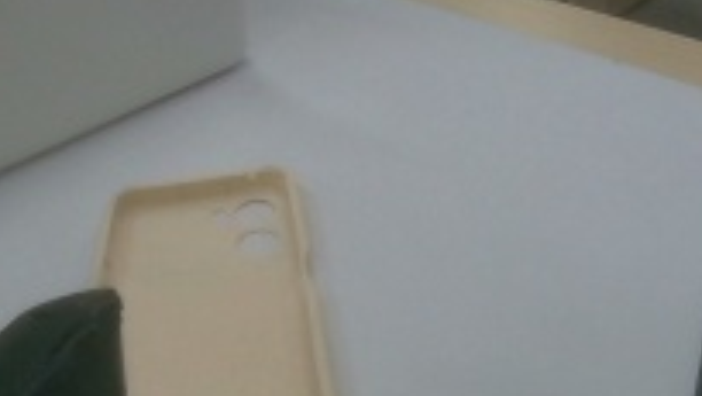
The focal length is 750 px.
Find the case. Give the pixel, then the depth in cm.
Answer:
[218, 342], 25.9 cm

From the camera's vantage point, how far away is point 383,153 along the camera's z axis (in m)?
0.351

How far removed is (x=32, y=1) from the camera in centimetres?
33.3

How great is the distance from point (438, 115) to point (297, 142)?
0.071 metres

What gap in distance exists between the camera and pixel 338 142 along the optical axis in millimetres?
361

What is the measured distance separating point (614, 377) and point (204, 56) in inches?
10.63

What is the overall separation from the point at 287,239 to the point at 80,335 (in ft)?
0.723

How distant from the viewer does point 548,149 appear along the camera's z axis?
343 mm

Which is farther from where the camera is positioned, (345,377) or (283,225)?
(283,225)

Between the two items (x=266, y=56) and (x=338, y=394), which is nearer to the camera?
(x=338, y=394)

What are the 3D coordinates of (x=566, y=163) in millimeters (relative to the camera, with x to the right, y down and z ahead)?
(94, -14, 333)

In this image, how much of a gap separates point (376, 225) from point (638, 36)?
25.9 centimetres

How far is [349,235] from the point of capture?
30.3 centimetres

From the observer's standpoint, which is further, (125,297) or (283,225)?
(283,225)

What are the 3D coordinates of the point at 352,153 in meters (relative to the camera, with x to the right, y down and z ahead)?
(0.001, -0.020, 0.353)

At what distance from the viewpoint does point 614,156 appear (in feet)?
1.100

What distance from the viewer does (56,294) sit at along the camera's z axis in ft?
0.934

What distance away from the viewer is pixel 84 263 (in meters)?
0.300
